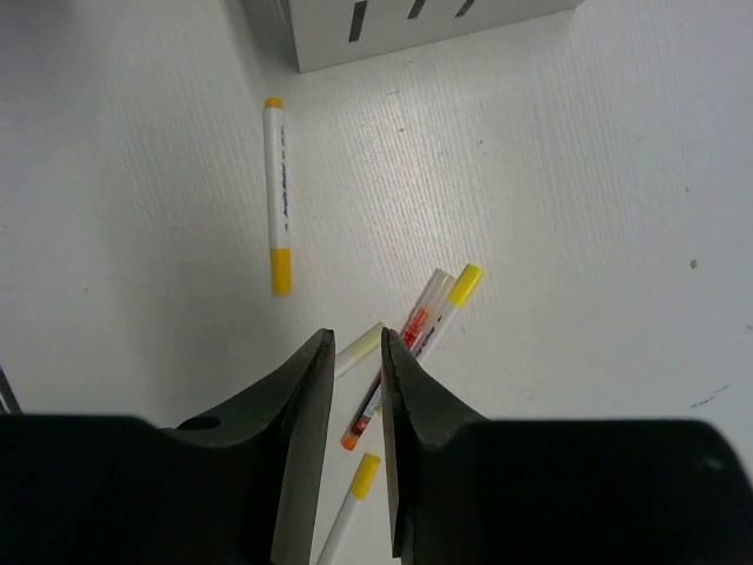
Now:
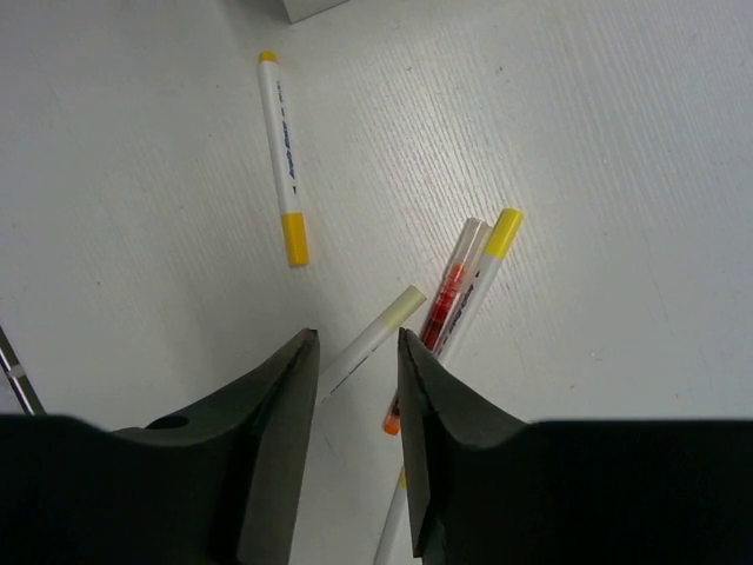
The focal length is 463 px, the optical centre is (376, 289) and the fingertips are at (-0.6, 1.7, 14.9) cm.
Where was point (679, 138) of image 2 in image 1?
[619, 221]
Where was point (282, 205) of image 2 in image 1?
[273, 239]
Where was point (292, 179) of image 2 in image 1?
[285, 217]
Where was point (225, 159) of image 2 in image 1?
[223, 190]
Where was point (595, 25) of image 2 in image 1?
[565, 116]
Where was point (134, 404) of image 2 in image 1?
[107, 403]
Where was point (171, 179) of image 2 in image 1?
[168, 201]
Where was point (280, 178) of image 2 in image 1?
[274, 215]
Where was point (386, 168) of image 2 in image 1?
[370, 216]
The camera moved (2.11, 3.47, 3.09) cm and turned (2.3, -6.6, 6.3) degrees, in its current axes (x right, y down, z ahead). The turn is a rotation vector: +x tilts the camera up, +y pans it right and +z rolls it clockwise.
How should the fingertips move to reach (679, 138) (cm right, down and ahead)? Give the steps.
In image 1: (619, 221)
Lens distortion: small
Corrected for the turn = (619, 221) rotated by (-2.3, 6.6, -6.3) degrees = (681, 205)
Shift in y = 205 - 138 = 67 px
Pixels from centre = 205 - 289 = -84 px
Depth = (focal length × move down - pixels from centre × move ahead) / shift = (463 × 3.47 - (-84) × 3.09) / 67 = (1606.61 - (-259.56)) / 67 = 1866.17 / 67 = 27.9 cm
Right of the camera ≈ 18.5 cm
Down from the camera ≈ -9.3 cm
From the fingertips = (right, down, depth) - fingertips = (18.5, -9.3, 27.9) - (-0.6, 1.7, 14.9) = (19.1, -11.0, 13.0) cm
Between the fingers? no
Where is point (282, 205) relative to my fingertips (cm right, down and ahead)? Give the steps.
In image 1: (273, 239)
Lens distortion: small
Corrected for the turn = (273, 239) rotated by (-2.3, 6.6, -6.3) degrees = (324, 267)
Shift in y = 267 - 205 = 62 px
Pixels from centre = 267 - 289 = -22 px
Depth = (focal length × move down - pixels from centre × move ahead) / shift = (463 × 3.47 - (-22) × 3.09) / 62 = (1606.61 - (-67.98)) / 62 = 1674.59 / 62 = 27.0 cm
Right of the camera = (x - centre x) × depth / focal length = (282 - 376) × 27.0 / 463 = -5.5 cm
Down from the camera = (y - centre y) × depth / focal length = (205 - 289) × 27.0 / 463 = -4.9 cm
From the fingertips = (right, down, depth) - fingertips = (-5.5, -4.9, 27.0) - (-0.6, 1.7, 14.9) = (-4.9, -6.6, 12.1) cm
Between the fingers? no
